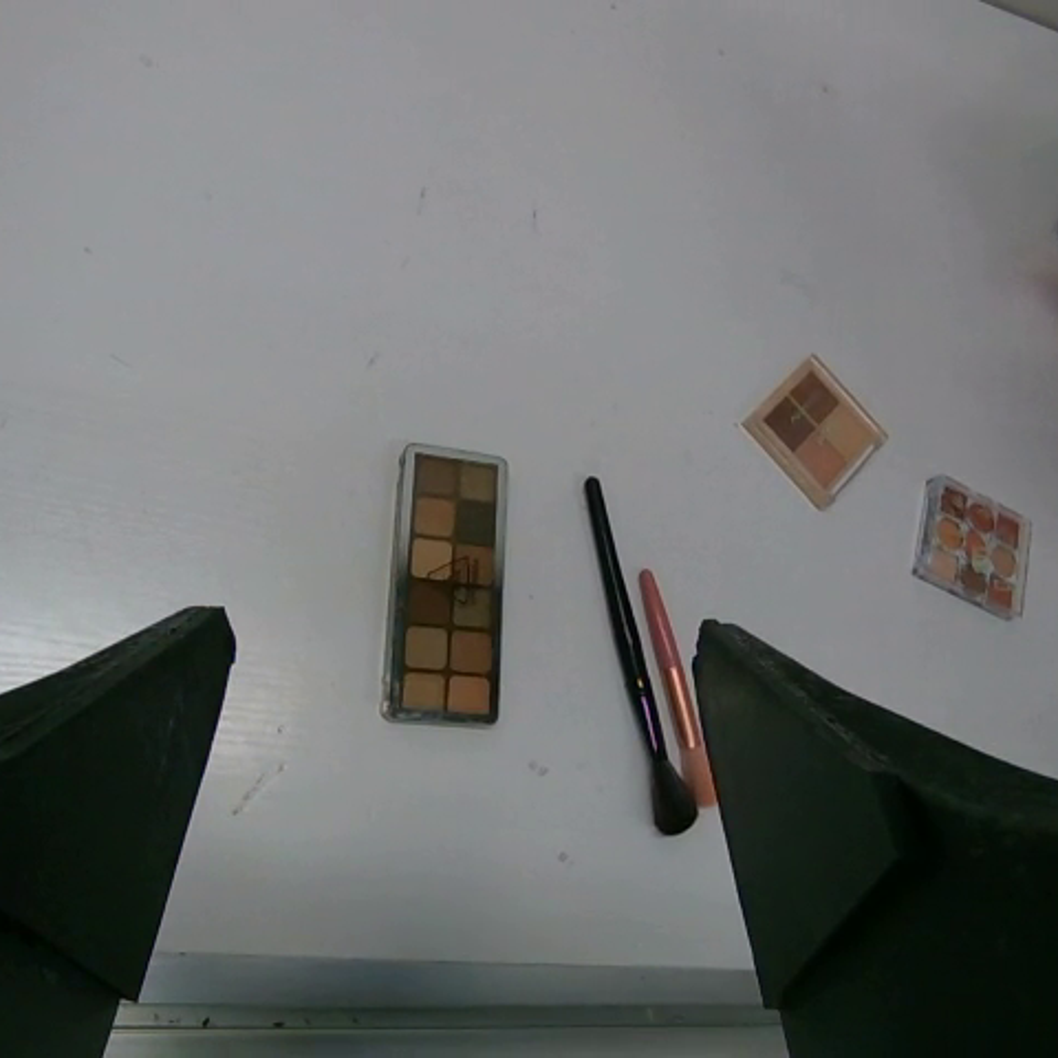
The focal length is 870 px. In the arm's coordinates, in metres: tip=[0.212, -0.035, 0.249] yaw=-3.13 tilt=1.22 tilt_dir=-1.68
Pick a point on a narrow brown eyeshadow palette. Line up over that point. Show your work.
Narrow brown eyeshadow palette: pixel (450, 534)
Going straight down, the gripper lands at: (303, 742)
Error right in the picture ~ 0.061 m
Error up in the picture ~ 0.097 m
Picture right, in the arm's axes = (cos(yaw), sin(yaw)) = (cos(-3.13), sin(-3.13)) = (-1.000, -0.012)
Picture up, in the arm's axes = (-sin(yaw), cos(yaw)) = (0.012, -1.000)
Move = error right * picture right + error up * picture up = 0.061 * (-1.000, -0.012) + 0.097 * (0.012, -1.000) = (-0.060, -0.098) m
New position = tip + move = (0.212, -0.035) + (-0.060, -0.098) = (0.152, -0.133) m
Length of the move = sqrt((-0.060)**2 + (-0.098)**2) = 0.115 m
Already lined up (within 0.02 m)? 0.115 >= 0.02, so no
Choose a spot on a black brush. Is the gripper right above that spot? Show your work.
Black brush: pixel (675, 805)
Going straight down, the gripper lands at: (303, 742)
Error right in the picture ~ 0.172 m
Error up in the picture ~ -0.024 m
Picture right, in the arm's axes = (cos(yaw), sin(yaw)) = (cos(-3.13), sin(-3.13)) = (-1.000, -0.012)
Picture up, in the arm's axes = (-sin(yaw), cos(yaw)) = (0.012, -1.000)
Move = error right * picture right + error up * picture up = 0.172 * (-1.000, -0.012) + (-0.024) * (0.012, -1.000) = (-0.172, 0.022) m
New position = tip + move = (0.212, -0.035) + (-0.172, 0.022) = (0.040, -0.013) m
Length of the move = sqrt((-0.172)**2 + 0.022**2) = 0.173 m
Lined up (within 0.02 m)? 0.173 >= 0.02, so no
